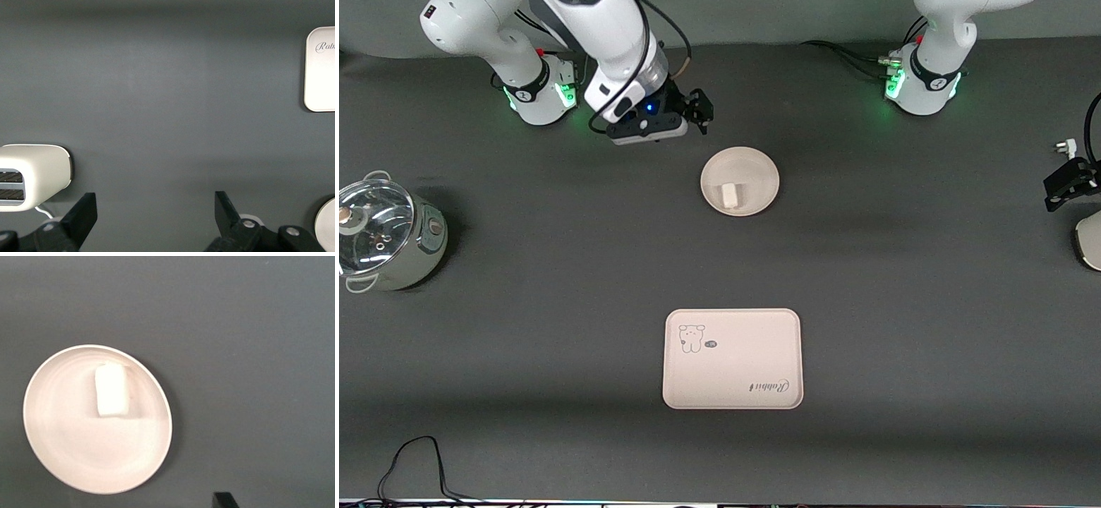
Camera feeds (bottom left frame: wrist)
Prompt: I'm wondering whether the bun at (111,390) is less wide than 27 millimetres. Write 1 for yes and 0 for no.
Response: 0

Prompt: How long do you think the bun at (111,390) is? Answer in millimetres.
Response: 66

